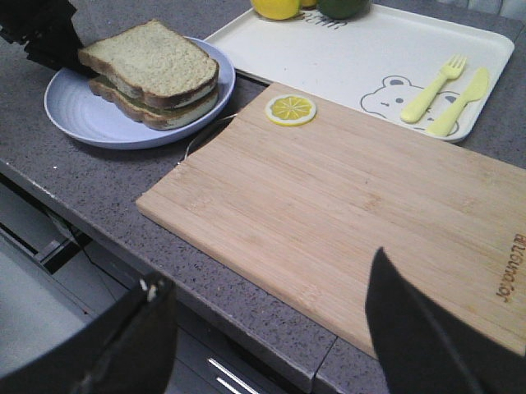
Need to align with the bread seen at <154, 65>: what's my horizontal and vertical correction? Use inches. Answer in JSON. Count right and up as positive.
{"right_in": -5.0, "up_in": 1.5}
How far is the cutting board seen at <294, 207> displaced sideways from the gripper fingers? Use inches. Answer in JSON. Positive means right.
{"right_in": 1.0}
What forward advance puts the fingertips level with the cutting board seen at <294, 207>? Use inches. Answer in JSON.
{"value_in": 9.5}
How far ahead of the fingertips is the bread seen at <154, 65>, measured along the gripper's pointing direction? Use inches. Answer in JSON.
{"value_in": 15.3}
